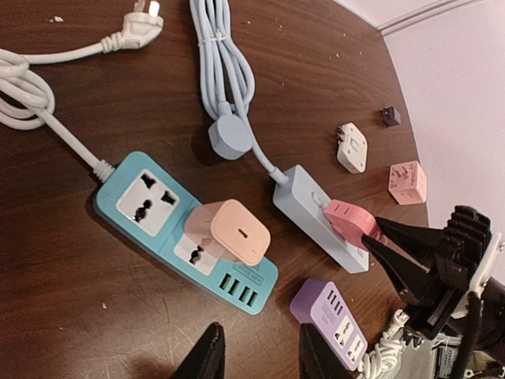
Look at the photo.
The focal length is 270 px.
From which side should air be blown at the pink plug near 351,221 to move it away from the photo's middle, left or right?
Left.

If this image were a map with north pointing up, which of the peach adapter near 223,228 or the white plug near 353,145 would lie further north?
The white plug.

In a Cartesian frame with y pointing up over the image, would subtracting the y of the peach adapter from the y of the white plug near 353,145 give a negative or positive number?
Positive.

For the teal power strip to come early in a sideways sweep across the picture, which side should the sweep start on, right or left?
Left.

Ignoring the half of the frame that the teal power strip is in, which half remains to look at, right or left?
Right.

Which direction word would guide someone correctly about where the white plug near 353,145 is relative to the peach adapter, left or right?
Right.

